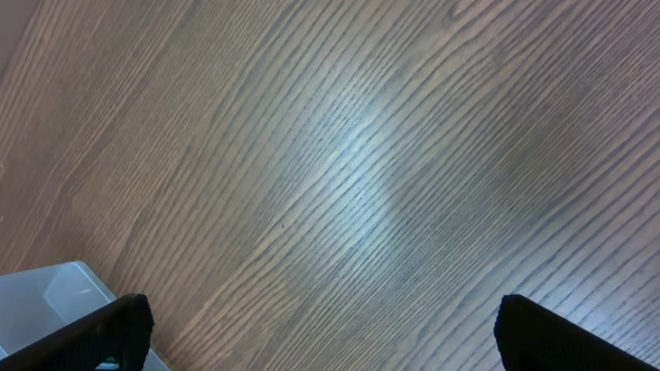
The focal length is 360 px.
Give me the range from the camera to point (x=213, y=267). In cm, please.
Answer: 38.1
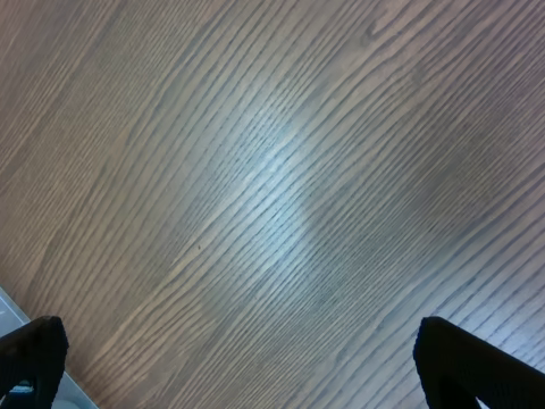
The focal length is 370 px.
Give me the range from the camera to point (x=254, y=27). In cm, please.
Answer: 32.3
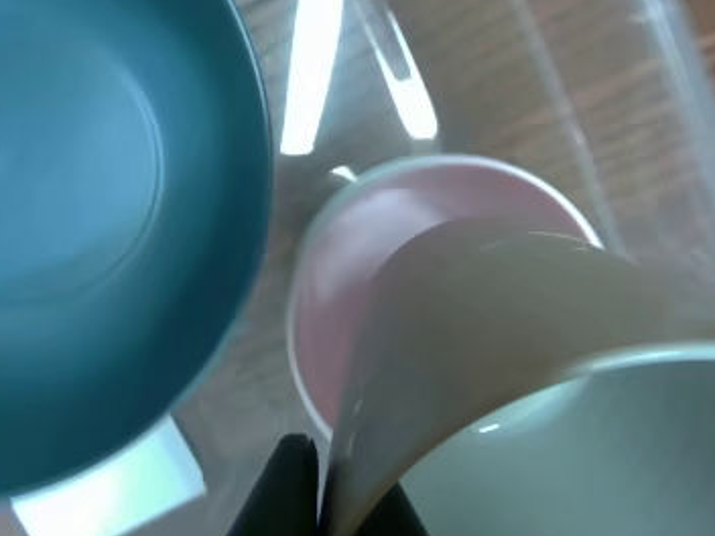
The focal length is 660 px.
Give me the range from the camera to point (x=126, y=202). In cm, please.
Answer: 21.6
